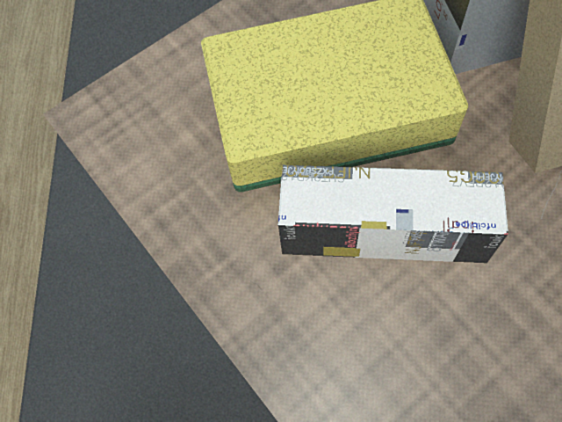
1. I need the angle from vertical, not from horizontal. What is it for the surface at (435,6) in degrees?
0
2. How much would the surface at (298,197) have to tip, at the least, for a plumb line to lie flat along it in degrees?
90
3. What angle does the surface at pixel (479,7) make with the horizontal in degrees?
90
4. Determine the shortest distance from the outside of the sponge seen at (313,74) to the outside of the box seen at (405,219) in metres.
0.009
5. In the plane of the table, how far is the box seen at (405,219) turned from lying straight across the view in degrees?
4
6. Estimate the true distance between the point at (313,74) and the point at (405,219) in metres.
0.085
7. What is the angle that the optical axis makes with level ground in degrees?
65
